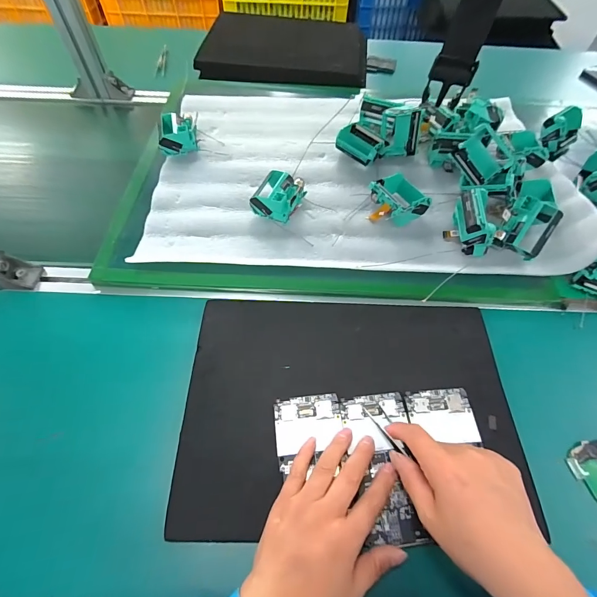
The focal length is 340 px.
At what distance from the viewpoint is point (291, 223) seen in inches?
18.87

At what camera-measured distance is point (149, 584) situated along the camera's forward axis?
0.66m

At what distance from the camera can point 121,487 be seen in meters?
0.67

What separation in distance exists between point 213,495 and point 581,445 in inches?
14.91

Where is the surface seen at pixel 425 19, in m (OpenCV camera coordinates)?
(0.407, -0.893, 1.094)

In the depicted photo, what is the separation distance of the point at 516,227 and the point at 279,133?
42.0 cm

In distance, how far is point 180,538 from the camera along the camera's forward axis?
301mm

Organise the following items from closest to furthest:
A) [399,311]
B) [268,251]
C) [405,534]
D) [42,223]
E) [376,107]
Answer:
[405,534] < [399,311] < [268,251] < [376,107] < [42,223]

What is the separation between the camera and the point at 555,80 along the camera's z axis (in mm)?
1211

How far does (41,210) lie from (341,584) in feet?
3.69

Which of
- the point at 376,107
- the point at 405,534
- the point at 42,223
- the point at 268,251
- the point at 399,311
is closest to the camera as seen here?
the point at 405,534

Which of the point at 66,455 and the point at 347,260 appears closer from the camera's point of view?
the point at 347,260

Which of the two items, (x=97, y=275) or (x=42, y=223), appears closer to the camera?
(x=97, y=275)

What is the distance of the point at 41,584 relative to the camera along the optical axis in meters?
0.54

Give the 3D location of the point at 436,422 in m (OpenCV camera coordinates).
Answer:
(0.141, 0.127, 0.350)

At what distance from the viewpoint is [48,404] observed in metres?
0.57

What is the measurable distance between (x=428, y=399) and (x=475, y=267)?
0.19 metres

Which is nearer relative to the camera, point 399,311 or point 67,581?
point 399,311

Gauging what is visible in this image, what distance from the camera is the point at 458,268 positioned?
0.43m

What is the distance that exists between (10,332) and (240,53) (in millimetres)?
753

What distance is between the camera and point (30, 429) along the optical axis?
53.9cm

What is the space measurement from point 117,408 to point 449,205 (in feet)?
2.33

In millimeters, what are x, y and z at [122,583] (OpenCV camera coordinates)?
(-326, 526, 631)
